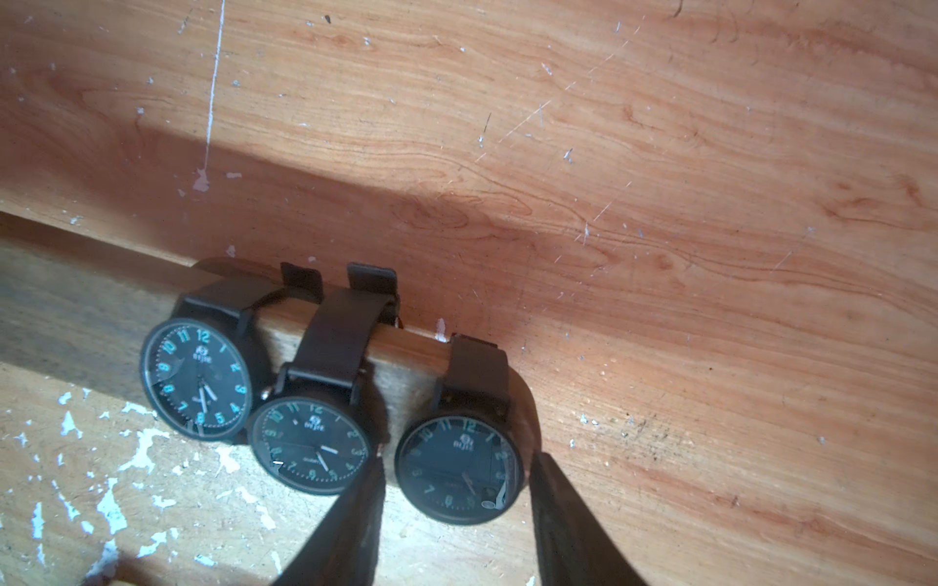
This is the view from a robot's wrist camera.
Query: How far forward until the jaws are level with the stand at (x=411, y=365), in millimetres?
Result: 22 mm
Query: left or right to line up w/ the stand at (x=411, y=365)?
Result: left
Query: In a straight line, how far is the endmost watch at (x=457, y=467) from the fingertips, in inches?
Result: 0.2 in
